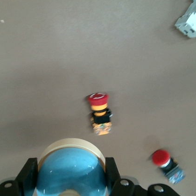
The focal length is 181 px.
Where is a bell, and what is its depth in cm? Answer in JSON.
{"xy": [72, 174], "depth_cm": 12.2}
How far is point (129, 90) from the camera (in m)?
0.360
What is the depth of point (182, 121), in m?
0.387
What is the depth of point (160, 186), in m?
0.104
